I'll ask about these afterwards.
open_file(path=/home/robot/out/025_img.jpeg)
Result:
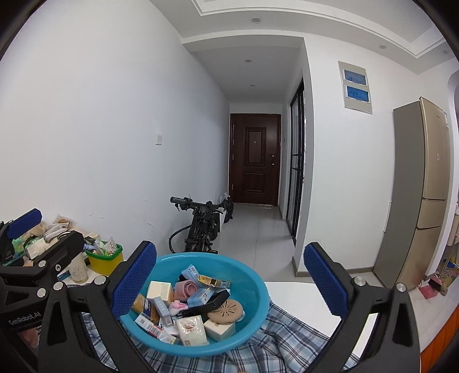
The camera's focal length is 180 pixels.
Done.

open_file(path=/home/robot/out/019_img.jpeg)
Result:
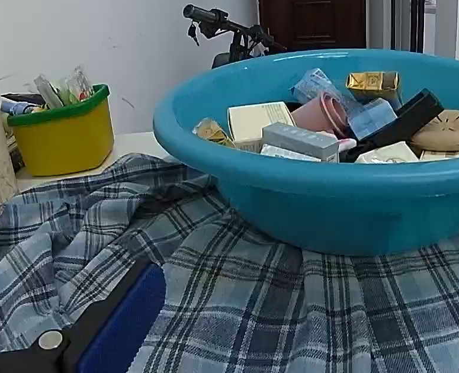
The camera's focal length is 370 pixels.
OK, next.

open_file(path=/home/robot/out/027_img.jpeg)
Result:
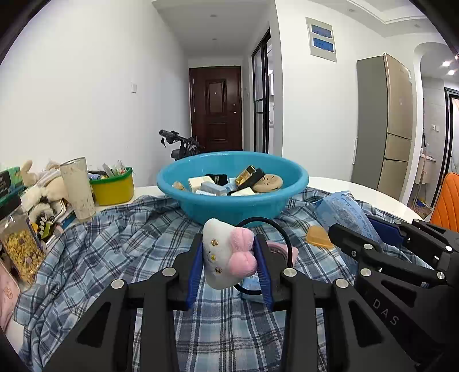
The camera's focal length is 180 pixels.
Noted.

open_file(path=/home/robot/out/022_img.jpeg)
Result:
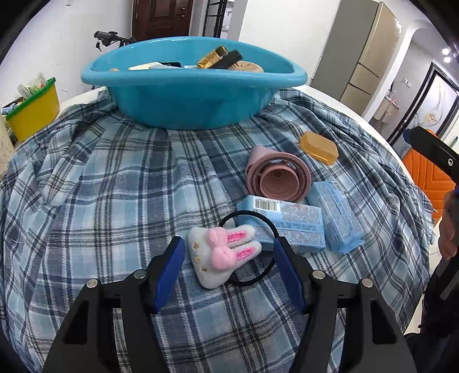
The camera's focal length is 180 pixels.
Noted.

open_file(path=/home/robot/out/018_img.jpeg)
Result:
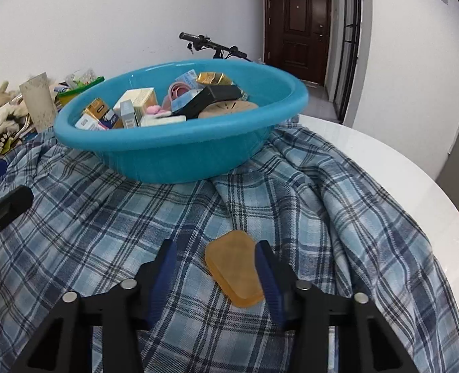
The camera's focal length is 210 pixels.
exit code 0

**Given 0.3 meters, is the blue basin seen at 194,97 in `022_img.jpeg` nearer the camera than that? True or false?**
true

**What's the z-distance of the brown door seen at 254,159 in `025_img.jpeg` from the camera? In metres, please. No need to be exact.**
4.0 meters

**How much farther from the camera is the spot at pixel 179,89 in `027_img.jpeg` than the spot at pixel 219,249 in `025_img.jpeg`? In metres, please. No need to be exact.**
0.5 meters

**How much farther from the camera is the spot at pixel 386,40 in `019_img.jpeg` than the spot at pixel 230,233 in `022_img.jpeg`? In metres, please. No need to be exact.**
2.7 meters

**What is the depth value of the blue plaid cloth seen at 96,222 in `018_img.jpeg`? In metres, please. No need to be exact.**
0.2 meters

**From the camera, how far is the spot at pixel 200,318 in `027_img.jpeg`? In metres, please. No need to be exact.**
0.2 meters

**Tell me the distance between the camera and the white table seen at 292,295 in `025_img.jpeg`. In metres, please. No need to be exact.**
0.4 meters

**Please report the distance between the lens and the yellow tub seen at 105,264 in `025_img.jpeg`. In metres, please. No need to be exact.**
0.4 meters

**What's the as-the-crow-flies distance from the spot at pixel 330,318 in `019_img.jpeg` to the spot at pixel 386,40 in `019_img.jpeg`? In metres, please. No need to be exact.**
3.3 meters

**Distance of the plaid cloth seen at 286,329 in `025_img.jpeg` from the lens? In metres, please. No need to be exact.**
0.3 meters

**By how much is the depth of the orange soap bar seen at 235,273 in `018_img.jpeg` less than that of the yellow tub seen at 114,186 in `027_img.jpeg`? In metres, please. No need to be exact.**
0.3 meters

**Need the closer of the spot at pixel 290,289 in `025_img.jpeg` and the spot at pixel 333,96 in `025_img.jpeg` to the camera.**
the spot at pixel 290,289 in `025_img.jpeg`

